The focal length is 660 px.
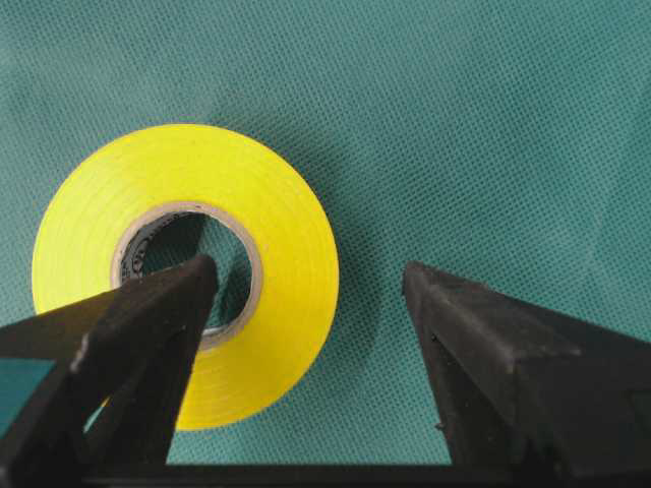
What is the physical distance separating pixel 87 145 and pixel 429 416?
117 mm

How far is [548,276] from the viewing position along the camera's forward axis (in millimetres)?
180

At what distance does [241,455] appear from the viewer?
0.179 metres

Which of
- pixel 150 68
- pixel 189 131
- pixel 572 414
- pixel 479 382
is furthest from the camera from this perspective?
pixel 150 68

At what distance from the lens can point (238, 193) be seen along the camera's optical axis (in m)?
0.141

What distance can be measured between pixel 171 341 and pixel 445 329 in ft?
0.172

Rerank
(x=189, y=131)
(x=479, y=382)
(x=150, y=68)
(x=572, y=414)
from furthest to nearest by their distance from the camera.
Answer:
(x=150, y=68) → (x=189, y=131) → (x=479, y=382) → (x=572, y=414)

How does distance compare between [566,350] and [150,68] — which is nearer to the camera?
[566,350]

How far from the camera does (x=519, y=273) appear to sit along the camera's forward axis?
180 millimetres

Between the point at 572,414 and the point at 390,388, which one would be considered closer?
the point at 572,414

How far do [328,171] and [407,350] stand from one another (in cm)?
5.3

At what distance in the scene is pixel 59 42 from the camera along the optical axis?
0.176 metres

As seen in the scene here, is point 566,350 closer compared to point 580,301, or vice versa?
point 566,350

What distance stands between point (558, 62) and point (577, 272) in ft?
0.189

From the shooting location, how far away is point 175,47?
0.580 ft

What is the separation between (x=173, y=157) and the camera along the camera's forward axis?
0.462 feet

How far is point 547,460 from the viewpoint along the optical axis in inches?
3.25

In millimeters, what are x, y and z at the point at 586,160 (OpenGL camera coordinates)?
(72, 25, -180)

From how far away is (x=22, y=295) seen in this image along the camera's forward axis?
0.175m

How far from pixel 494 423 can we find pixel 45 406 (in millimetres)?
77

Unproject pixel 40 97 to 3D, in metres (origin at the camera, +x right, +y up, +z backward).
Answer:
(-0.075, 0.042, -0.176)

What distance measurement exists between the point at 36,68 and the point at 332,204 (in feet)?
0.285

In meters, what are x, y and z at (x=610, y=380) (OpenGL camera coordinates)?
(0.036, -0.016, -0.083)
